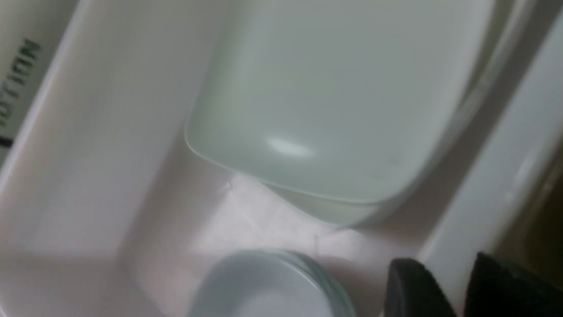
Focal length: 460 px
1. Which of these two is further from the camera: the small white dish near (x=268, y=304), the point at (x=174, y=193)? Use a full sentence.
Given the small white dish near (x=268, y=304) and the point at (x=174, y=193), the farther one from the lens is the point at (x=174, y=193).
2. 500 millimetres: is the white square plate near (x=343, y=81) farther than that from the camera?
No
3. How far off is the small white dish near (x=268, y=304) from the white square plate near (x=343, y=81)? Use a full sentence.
The segment joining the white square plate near (x=343, y=81) and the small white dish near (x=268, y=304) has a length of 178 millimetres.
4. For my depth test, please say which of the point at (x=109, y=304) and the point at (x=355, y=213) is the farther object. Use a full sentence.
Between the point at (x=109, y=304) and the point at (x=355, y=213), the more distant from the lens is the point at (x=109, y=304).
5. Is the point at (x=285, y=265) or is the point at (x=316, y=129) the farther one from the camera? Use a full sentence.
Between the point at (x=285, y=265) and the point at (x=316, y=129), the greater distance from the camera belongs to the point at (x=316, y=129).
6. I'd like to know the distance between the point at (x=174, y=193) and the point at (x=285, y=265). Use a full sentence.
Going straight from the point at (x=174, y=193) to the point at (x=285, y=265) covers 234 millimetres.
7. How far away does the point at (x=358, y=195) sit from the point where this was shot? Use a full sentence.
From where the picture was taken, the point at (x=358, y=195) is about 322 millimetres away.
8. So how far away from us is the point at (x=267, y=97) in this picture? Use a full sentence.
In this image, the depth of the point at (x=267, y=97) is roughly 412 millimetres.
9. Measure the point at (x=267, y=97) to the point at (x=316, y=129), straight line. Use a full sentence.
distance from the point at (x=267, y=97) to the point at (x=316, y=129) is roughly 67 millimetres
